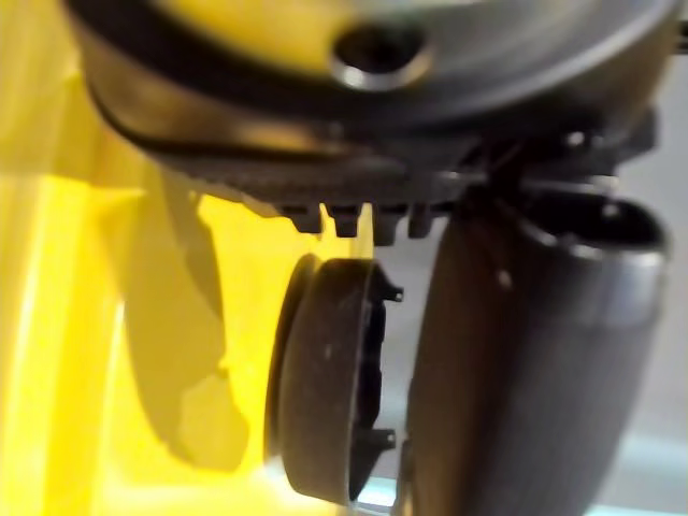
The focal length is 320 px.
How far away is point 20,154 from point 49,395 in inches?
1.87

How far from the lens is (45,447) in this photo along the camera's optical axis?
6.1cm

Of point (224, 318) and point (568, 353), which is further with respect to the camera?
point (224, 318)

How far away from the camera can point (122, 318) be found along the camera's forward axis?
81mm

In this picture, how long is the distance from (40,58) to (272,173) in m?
0.056

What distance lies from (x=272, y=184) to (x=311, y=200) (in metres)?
0.012

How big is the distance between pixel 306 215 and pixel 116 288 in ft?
0.181

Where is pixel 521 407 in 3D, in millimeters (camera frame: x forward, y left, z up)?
(51, -26, -20)

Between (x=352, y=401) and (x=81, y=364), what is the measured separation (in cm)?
10.9

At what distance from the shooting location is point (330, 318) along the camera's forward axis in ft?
0.507

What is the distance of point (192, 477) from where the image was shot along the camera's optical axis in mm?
109

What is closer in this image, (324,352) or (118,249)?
(118,249)

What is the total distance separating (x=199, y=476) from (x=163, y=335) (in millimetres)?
55

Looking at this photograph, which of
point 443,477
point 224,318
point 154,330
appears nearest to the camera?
point 443,477

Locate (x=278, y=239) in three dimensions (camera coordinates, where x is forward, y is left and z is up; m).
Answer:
(0.153, 0.037, 0.019)

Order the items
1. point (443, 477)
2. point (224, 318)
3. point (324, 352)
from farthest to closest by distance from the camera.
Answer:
point (324, 352)
point (224, 318)
point (443, 477)

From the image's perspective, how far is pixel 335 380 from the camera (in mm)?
153

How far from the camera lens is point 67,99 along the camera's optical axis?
0.068 metres

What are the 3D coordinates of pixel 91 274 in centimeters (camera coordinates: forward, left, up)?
(7.6, 6.3, 0.1)

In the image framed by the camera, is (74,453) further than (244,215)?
No

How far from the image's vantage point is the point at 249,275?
13.2cm

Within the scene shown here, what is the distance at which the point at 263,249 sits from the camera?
14.0cm

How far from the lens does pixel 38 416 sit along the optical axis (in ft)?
0.196
